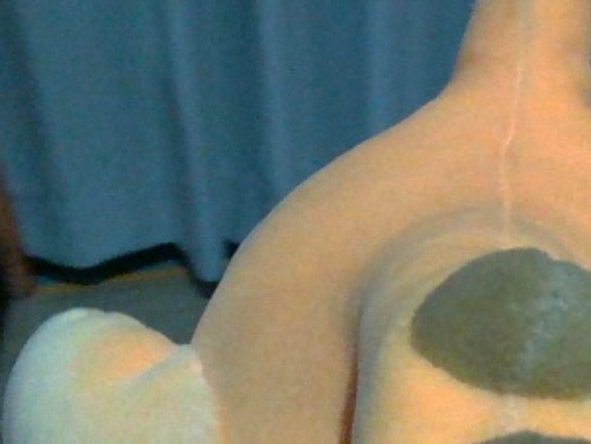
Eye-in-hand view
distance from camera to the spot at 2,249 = 101.1 centimeters.
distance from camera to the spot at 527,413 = 6.3 centimeters.
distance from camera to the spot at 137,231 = 107.4 centimeters.
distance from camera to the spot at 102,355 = 14.8 centimeters.
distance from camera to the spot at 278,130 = 97.9 centimeters.
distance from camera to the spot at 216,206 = 102.3 centimeters.
